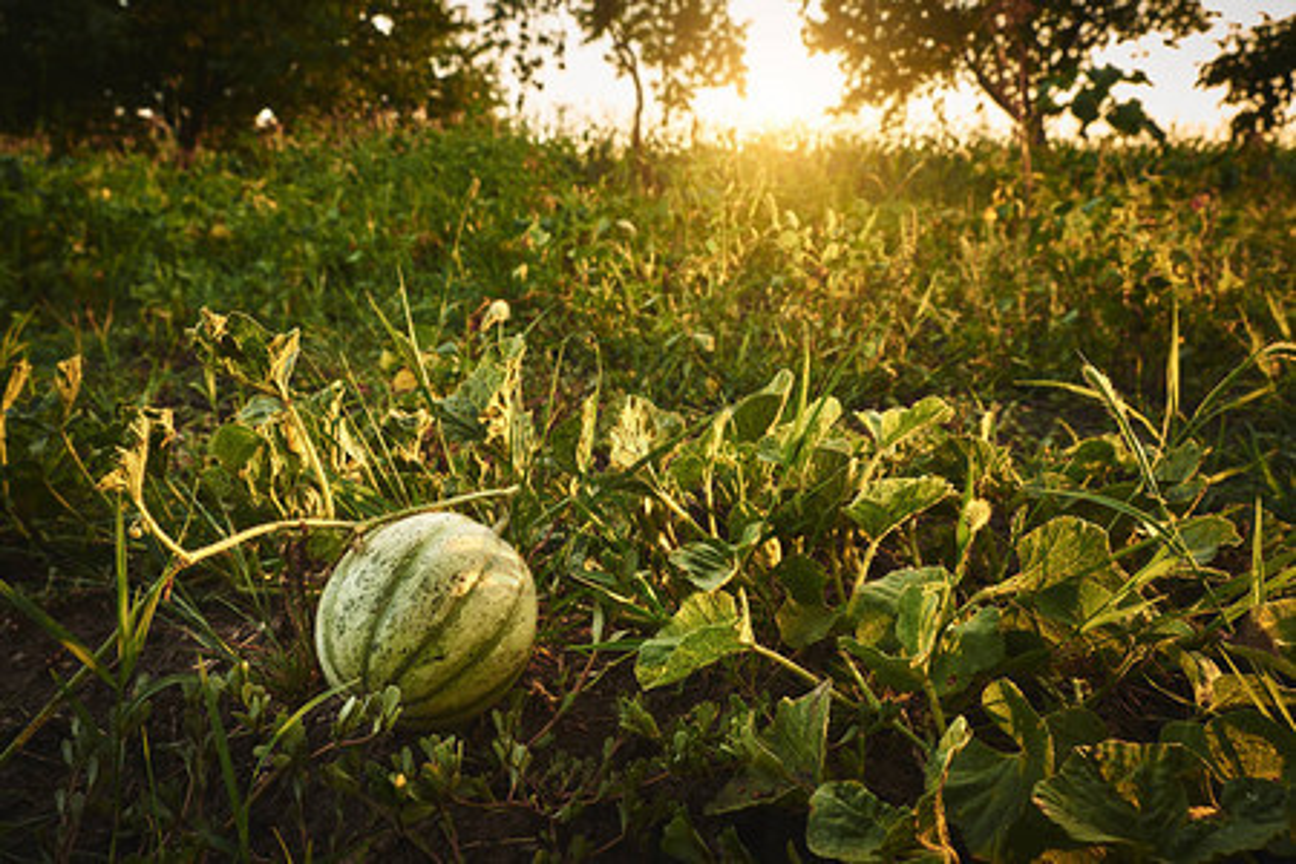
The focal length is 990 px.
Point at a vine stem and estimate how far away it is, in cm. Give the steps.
Pixel: (295, 525)
Edges: (165, 545), (519, 488)
Apparent size = √((519 - 165)² + (545 - 488)²) = 359 px
True size ≈ 26.1 cm
Depth = focal length × true size / apparent size = 990 × 26.1 / 359 = 72.0 cm
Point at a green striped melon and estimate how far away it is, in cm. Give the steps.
Pixel: (427, 617)
Edges: (315, 632), (534, 603)
Apparent size = √((534 - 315)² + (632 - 603)²) = 221 px
True size ≈ 17.5 cm
Depth = focal length × true size / apparent size = 990 × 17.5 / 221 = 78.4 cm
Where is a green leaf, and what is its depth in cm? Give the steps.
Pixel: (781, 753)
Edges: (732, 810), (830, 684)
Apparent size = √((830 - 732)² + (810 - 684)²) = 160 px
True size ≈ 11.2 cm
Depth = focal length × true size / apparent size = 990 × 11.2 / 160 = 69.3 cm
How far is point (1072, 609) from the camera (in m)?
0.773
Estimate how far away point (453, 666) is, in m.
0.774
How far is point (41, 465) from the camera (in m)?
1.099
